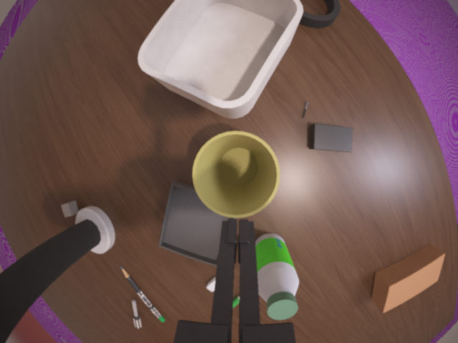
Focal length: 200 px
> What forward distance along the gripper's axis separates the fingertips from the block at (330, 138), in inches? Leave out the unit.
6.1
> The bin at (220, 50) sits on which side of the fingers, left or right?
left
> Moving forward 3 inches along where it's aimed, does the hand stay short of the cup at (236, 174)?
Yes
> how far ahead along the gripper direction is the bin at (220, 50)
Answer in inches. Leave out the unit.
8.6
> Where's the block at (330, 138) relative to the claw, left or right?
right
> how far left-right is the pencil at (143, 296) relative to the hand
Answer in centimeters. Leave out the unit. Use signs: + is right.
-18.3
